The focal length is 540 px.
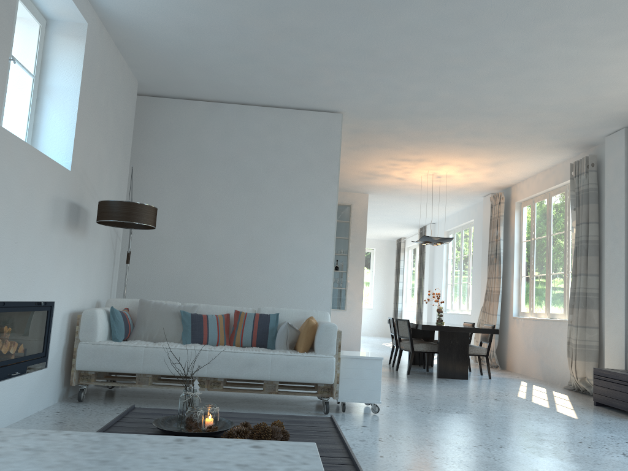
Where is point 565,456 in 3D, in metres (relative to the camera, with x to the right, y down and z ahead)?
(1.69, 1.45, 3.67)

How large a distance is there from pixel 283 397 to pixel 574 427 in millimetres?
2604

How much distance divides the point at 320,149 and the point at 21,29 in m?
3.36

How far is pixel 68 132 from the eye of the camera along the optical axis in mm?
4312

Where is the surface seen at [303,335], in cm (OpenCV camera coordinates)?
(-9, 81, 475)

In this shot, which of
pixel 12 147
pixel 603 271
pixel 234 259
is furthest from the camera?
pixel 603 271

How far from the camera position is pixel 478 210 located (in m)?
11.3

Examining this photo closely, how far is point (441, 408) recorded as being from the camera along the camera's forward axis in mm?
5194

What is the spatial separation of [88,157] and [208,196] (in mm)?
1815

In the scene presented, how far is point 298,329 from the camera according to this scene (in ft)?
16.3

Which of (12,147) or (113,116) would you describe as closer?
(12,147)

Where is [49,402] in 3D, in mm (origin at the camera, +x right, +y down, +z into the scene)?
(-2038, 1229, 4187)

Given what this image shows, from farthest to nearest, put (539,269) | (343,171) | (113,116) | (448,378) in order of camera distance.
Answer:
(343,171), (539,269), (448,378), (113,116)

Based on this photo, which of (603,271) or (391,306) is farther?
(391,306)

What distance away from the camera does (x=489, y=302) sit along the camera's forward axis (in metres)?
9.91

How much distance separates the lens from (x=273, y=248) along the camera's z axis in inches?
248

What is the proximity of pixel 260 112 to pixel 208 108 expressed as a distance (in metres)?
0.61

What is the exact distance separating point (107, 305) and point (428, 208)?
8.59 meters

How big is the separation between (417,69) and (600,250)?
360 cm

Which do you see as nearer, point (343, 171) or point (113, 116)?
point (113, 116)

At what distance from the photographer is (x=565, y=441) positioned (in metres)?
4.12

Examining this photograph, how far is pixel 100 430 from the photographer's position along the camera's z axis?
8.97 feet

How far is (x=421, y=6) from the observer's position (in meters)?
4.17
